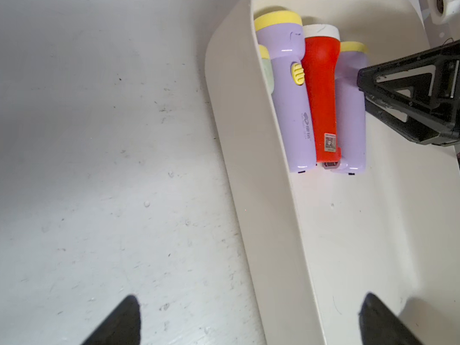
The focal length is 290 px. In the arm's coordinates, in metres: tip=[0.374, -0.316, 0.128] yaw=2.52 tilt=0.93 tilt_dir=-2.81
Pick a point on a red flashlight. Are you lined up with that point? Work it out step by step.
Red flashlight: pixel (320, 34)
Where the gripper would land if lowered straight down: (139, 264)
Gap right in the image ≈ 0.123 m
Gap up in the image ≈ 0.172 m
Image right, in the arm's axes = (cos(yaw), sin(yaw)) = (cos(2.52), sin(2.52)) = (-0.813, 0.582)
Image up, in the arm's axes = (-sin(yaw), cos(yaw)) = (-0.582, -0.813)
Move = gap right · image right + gap up · image up = 0.123 · (-0.813, 0.582) + 0.172 · (-0.582, -0.813) = (-0.200, -0.068) m
Goal = tip + move = (0.374, -0.316) + (-0.200, -0.068) = (0.174, -0.384) m
Length of the move = √((-0.200)² + (-0.068)²) = 0.211 m
Lined up (within 0.02 m)? 0.211 ≥ 0.02, so no
